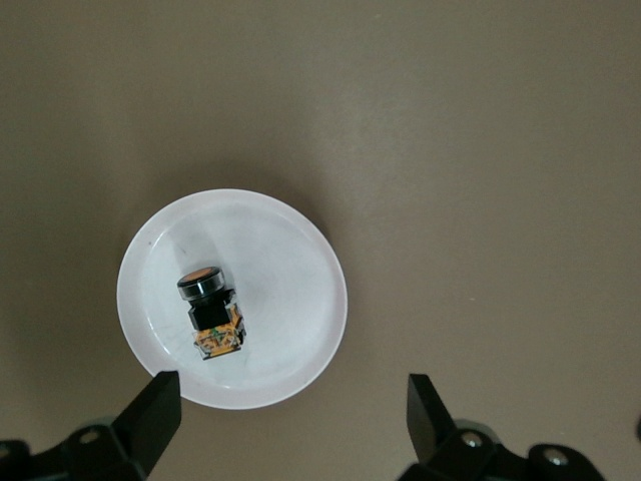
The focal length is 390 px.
> Estimate the camera's range to the spot at pixel column 220, row 333.
[A] 30 cm
[B] 6 cm
[C] 10 cm
[D] 18 cm
A
> I need the depth offset of the spot at pixel column 416, row 458 relative to the spot at pixel column 257, row 158, please. [cm] No need to be exact.
5 cm
> 20 cm — is the spot at pixel column 368, row 194 closer than that to the camera?
[A] Yes
[B] No
B
> Between the spot at pixel column 416, row 458 and the spot at pixel column 220, row 333, what's the distance?
[A] 13 cm
[B] 22 cm
B
> Depth of the spot at pixel column 161, row 171 from the viewer?
[A] 7 cm
[B] 14 cm
[C] 31 cm
[D] 67 cm
C
> Camera distance of the spot at pixel column 497, row 389?
[A] 35 cm
[B] 19 cm
A
